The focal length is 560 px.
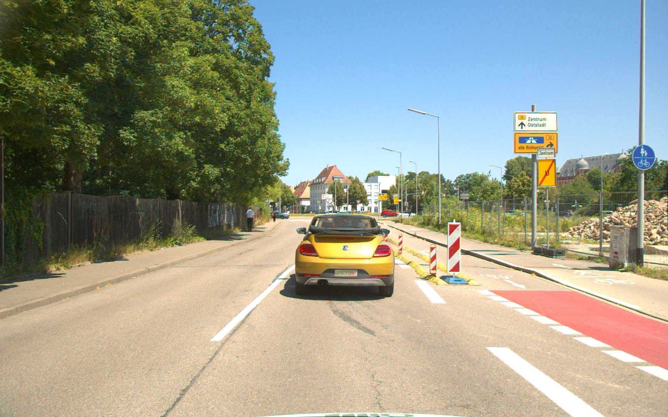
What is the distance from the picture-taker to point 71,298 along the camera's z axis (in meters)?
10.6

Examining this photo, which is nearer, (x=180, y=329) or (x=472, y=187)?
(x=180, y=329)

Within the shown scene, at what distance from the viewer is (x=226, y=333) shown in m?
7.08

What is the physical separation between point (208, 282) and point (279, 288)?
207cm

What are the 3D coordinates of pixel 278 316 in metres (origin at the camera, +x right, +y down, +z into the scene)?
(-0.90, 1.55, 8.23)

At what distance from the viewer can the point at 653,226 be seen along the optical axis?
25.8 meters

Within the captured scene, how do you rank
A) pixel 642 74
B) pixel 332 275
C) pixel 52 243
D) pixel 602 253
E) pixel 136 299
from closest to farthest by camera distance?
pixel 332 275, pixel 136 299, pixel 642 74, pixel 52 243, pixel 602 253

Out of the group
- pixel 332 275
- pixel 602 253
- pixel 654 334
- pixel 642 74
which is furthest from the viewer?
pixel 602 253

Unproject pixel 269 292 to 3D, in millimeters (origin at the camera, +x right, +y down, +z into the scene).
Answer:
(-1324, 1574, 10631)

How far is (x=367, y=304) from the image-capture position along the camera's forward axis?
940cm

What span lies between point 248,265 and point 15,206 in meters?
6.21

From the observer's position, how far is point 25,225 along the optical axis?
1382 centimetres

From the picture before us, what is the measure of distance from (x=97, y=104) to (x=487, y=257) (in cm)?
1304

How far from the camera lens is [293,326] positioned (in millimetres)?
7508

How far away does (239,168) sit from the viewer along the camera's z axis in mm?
31367

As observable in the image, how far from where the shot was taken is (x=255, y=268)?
1537cm

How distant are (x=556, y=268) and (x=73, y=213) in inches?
542

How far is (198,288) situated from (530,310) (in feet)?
21.2

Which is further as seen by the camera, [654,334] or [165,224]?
[165,224]

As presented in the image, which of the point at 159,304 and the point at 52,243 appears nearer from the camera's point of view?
the point at 159,304

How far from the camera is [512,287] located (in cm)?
1176

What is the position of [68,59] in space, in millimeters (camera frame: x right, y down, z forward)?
(-5905, -3021, 12227)

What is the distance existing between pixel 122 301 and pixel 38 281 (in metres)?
3.19
